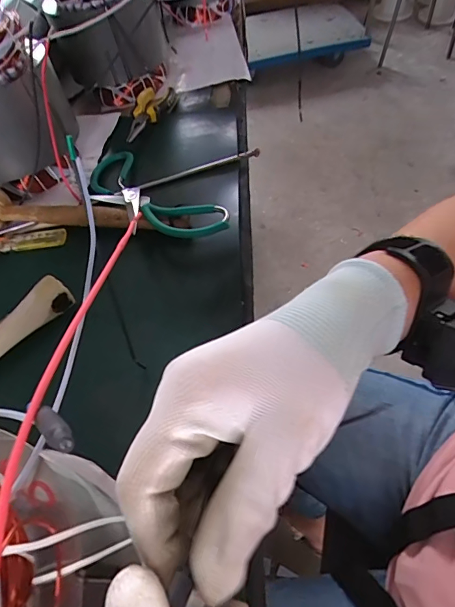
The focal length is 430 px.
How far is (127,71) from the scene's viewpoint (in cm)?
62.5

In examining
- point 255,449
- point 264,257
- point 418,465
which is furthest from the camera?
point 264,257

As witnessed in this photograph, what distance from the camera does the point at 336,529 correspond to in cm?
54.8

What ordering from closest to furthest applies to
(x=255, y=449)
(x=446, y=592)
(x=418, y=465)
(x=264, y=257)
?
(x=255, y=449), (x=446, y=592), (x=418, y=465), (x=264, y=257)

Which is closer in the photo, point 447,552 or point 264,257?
point 447,552

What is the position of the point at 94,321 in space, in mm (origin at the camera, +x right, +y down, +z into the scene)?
(-115, 16, 366)

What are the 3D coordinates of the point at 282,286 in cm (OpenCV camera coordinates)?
(19.1, -6.0, 149.1)

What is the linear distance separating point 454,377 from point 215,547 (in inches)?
5.82

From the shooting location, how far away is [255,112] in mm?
2337

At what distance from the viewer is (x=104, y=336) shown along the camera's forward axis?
0.369 metres

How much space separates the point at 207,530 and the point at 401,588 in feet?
1.096

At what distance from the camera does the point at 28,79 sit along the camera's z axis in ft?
1.441

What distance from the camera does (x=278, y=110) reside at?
2.295 metres

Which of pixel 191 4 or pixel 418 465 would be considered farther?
pixel 191 4

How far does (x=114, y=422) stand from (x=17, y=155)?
1.132 feet

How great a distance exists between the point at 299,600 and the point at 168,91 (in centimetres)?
69.9

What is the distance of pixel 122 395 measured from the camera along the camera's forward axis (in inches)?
14.93

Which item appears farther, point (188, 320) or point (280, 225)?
point (280, 225)

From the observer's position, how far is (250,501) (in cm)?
15.7

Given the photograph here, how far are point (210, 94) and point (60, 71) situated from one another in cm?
25.1

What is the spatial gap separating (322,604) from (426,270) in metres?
0.397

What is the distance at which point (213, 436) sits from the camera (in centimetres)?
17.0

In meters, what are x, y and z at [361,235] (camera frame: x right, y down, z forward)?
(0.515, -0.261, 1.638)
